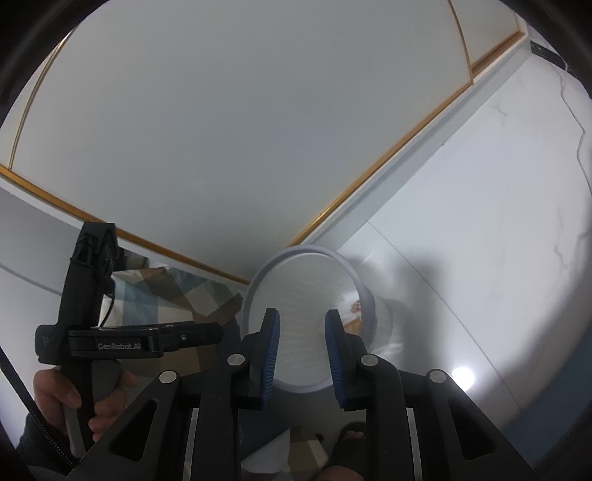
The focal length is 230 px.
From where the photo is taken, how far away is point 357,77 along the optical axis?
0.266 m

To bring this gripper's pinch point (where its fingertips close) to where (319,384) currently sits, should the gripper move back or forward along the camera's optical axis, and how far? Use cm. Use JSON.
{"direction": "forward", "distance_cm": 10.7}

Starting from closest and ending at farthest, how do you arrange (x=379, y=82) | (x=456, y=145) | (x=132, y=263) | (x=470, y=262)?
(x=379, y=82) → (x=470, y=262) → (x=456, y=145) → (x=132, y=263)

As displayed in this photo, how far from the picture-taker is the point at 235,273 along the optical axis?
44.8 cm

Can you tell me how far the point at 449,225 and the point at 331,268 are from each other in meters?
0.295

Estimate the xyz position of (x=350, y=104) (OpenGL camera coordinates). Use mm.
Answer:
(75, 243, -299)

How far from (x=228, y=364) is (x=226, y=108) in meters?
0.285

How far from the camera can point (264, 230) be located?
1.342ft

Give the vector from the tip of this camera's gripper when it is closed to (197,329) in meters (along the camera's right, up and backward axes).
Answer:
(-0.084, -0.021, -0.031)

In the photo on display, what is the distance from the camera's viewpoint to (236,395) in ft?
0.212

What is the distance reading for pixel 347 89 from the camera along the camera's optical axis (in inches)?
10.90

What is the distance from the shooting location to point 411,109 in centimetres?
34.6

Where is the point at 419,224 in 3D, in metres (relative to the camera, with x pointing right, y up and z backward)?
(0.255, 0.070, -0.449)

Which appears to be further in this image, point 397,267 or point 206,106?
point 397,267

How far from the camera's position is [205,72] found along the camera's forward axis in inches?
7.26

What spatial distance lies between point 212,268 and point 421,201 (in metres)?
0.469

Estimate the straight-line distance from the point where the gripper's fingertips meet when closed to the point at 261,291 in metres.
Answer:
0.229

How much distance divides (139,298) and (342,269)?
0.329 metres

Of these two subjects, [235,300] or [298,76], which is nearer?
[298,76]

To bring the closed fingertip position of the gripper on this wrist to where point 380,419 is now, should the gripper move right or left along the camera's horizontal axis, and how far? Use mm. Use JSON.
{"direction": "right", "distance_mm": 21}

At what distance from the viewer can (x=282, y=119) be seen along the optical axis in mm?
278

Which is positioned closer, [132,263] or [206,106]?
[206,106]

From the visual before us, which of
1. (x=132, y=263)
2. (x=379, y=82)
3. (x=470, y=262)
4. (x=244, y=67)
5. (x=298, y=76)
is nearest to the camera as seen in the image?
(x=244, y=67)

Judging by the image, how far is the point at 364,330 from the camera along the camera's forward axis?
0.787 ft

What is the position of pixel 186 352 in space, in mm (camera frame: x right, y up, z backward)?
(-182, -149, -301)

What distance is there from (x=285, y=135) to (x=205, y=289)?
13.47 inches

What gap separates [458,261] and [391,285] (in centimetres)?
15.3
